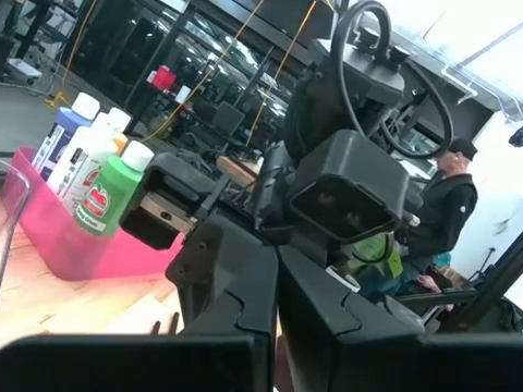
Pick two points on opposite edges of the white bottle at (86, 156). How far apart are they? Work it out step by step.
Physical size ≈ 9.9 cm
Opposite edges: (58, 195), (109, 125)
Size in pixels = sqrt((109 - 58)^2 + (195 - 125)^2) = 87 px
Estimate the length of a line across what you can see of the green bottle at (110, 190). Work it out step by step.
Physical size ≈ 10.9 cm
Opposite edges: (89, 232), (135, 141)
Size in pixels = sqrt((135 - 89)^2 + (232 - 141)^2) = 102 px
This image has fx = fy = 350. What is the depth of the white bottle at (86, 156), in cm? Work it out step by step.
Distance from the camera = focal length * physical size / size in pixels = 350 * 9.9 / 87 = 39.8 cm
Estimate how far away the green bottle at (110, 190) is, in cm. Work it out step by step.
Distance from the camera = focal length * physical size / size in pixels = 350 * 10.9 / 102 = 37.4 cm
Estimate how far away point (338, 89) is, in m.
0.206
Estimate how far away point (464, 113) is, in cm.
431.8
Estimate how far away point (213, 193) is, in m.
0.182
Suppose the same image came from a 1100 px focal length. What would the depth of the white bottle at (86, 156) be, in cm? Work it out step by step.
Distance from the camera = focal length * physical size / size in pixels = 1100 * 9.9 / 87 = 125.2 cm
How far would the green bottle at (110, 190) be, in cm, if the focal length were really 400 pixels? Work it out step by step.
Distance from the camera = focal length * physical size / size in pixels = 400 * 10.9 / 102 = 42.7 cm
